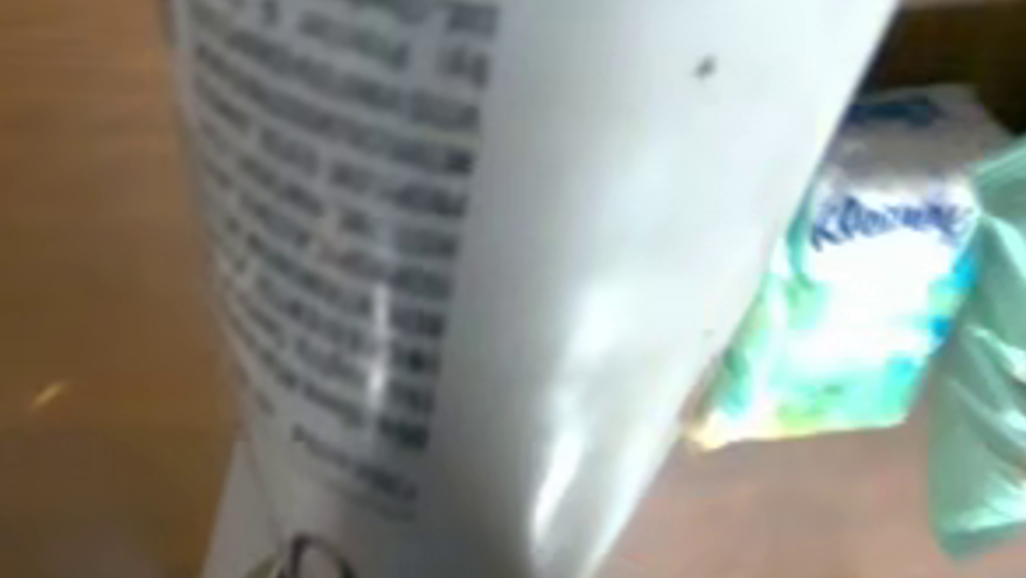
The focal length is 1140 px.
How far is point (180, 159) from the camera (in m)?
0.195
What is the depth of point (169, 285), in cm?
21.6
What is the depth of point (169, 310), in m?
0.221
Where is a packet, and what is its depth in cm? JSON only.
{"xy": [863, 285], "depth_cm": 21.2}
